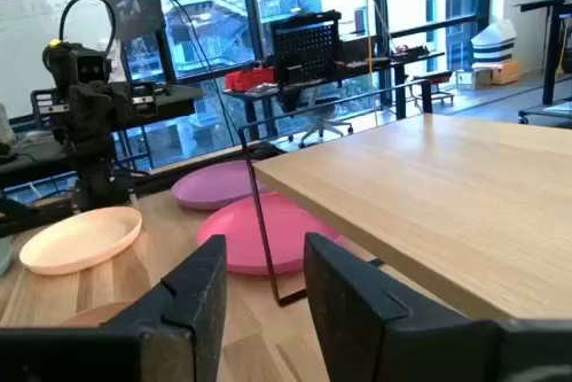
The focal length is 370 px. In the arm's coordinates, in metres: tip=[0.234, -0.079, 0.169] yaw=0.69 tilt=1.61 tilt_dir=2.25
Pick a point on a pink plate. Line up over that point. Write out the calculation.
Pink plate: pixel (233, 220)
Spot straight below the gripper: (286, 361)
Gap right in the picture ≈ -0.038 m
Gap up in the picture ≈ 0.411 m
Picture right, in the arm's axes = (cos(yaw), sin(yaw)) = (cos(0.69), sin(0.69)) = (0.771, 0.637)
Picture up, in the arm's axes = (-sin(yaw), cos(yaw)) = (-0.637, 0.771)
Move = gap right × picture right + gap up × picture up = -0.038 × (0.771, 0.637) + 0.411 × (-0.637, 0.771) = (-0.291, 0.293) m
Target = tip + move = (0.234, -0.079) + (-0.291, 0.293) = (-0.057, 0.214) m
Length of the move = √((-0.291)² + 0.293²) = 0.413 m
Lined up before the move (within 0.02 m)? 0.413 ≥ 0.02, so no
